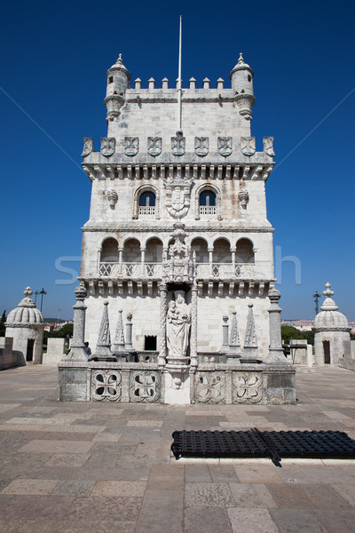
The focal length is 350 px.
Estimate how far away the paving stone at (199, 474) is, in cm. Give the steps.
Opposite edges: (184, 474), (210, 474)
Real size ≈ 35.7 cm
Size in the image = 210 - 184 = 26 px
Distance = focal length * real size / size in the image = 350 * 35.7 / 26 = 480.6 cm
